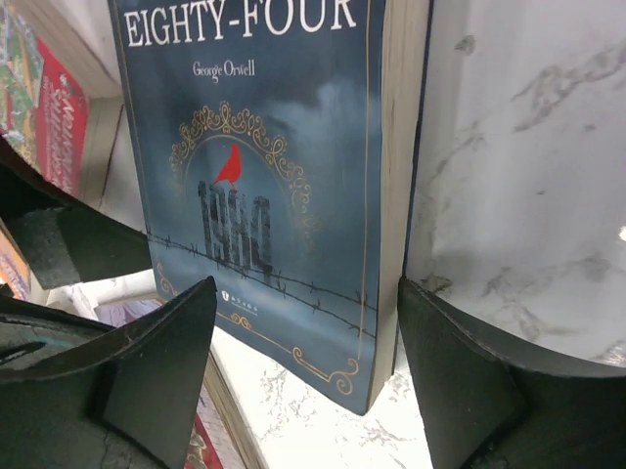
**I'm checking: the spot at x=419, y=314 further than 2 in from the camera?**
Yes

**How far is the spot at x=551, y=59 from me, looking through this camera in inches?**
4.1 in

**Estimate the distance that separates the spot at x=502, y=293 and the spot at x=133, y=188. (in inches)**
8.2 in

